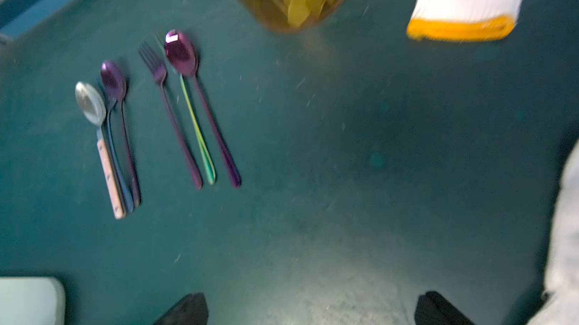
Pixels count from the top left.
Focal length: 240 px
**Viewed in portrait after an anticlockwise quarter-turn, does the green handle lie toward the top or bottom?**
bottom

**Is the statement 'the green handle is to the left of the gripper, as the camera sees it' false or true?**
true

